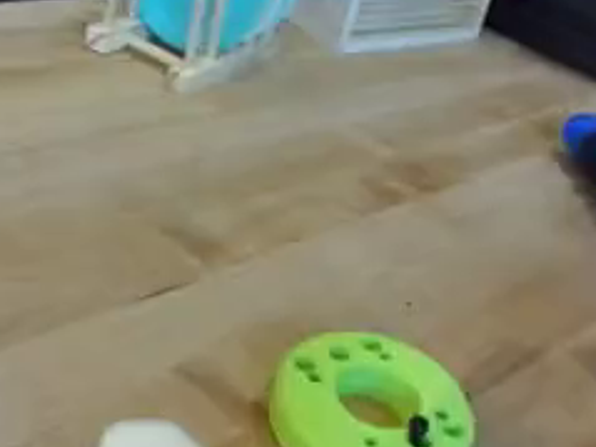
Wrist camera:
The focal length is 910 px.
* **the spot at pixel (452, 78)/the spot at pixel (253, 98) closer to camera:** The spot at pixel (253, 98).
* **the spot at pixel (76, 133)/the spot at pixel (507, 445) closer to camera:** The spot at pixel (507, 445).
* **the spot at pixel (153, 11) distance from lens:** 65.8 centimeters.
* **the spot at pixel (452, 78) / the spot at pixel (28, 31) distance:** 33.7 centimeters.
